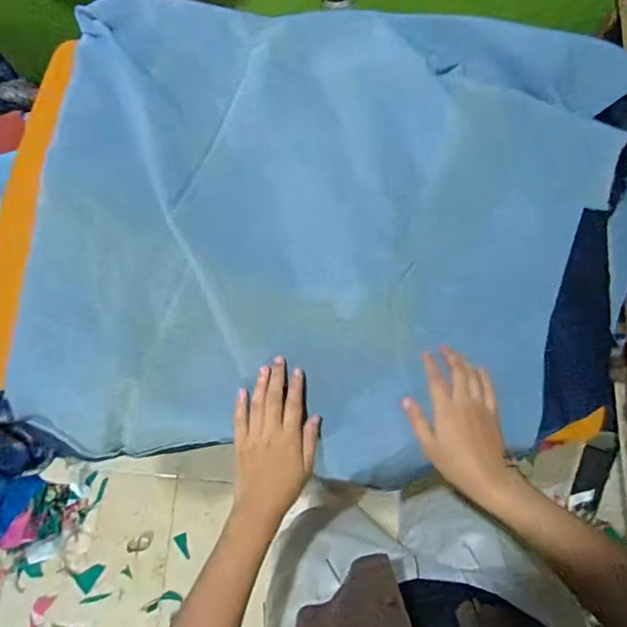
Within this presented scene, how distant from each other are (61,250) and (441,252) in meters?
0.44

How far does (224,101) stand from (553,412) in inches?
21.48

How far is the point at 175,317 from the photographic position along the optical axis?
55.3 cm

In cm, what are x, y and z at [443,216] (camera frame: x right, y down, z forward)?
(15.9, -12.2, 54.0)

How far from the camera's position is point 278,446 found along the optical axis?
1.595 feet

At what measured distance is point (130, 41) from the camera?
0.56 meters

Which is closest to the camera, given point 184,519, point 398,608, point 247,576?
point 398,608

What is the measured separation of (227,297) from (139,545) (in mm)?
978

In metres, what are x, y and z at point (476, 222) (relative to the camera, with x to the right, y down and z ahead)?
(0.200, -0.114, 0.539)

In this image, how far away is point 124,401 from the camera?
55.0 centimetres

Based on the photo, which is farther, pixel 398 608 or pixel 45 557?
pixel 45 557

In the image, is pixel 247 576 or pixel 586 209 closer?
pixel 247 576

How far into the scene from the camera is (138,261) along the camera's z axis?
54.3 centimetres

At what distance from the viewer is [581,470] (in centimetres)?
115.6

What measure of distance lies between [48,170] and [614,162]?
26.74 inches

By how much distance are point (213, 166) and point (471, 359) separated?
0.39 metres

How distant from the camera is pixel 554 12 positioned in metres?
0.78

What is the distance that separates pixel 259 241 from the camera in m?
0.55

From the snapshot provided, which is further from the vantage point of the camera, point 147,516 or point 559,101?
point 147,516

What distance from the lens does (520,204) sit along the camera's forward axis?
534 millimetres

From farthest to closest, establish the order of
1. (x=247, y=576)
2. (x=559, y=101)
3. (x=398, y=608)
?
1. (x=559, y=101)
2. (x=247, y=576)
3. (x=398, y=608)

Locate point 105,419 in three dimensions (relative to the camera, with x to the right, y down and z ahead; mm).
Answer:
(-235, 114, 558)

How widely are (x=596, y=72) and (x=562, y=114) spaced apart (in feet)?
0.23
